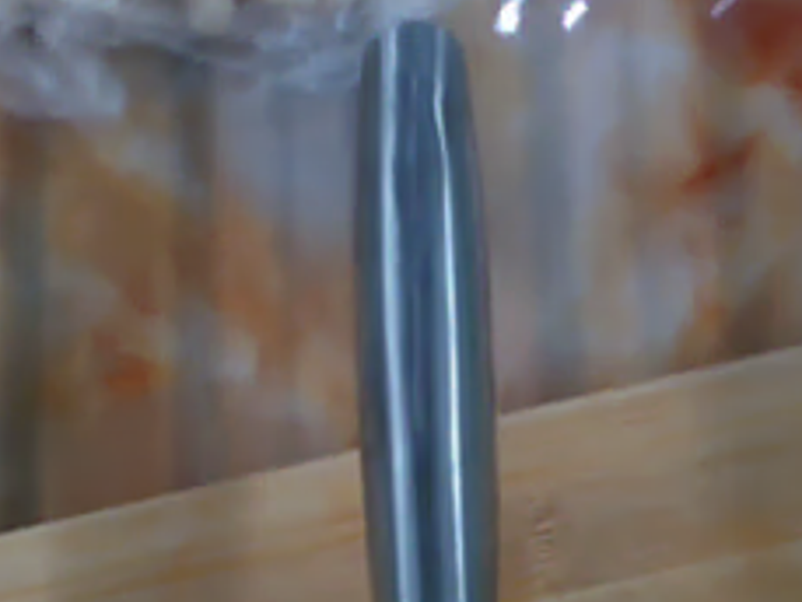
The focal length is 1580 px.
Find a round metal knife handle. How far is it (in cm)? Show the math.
Location: (425, 288)
Edge pixels: (362, 372), (488, 369)
Span in pixels = √((488 - 362)² + (372 - 369)²) = 126 px
Physical span ≈ 1.3 cm
Depth = focal length · physical span / span in pixels = 1580 · 1.3 / 126 = 16.3 cm
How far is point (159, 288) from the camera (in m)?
0.356
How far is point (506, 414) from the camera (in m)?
0.341
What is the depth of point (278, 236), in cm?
35.7
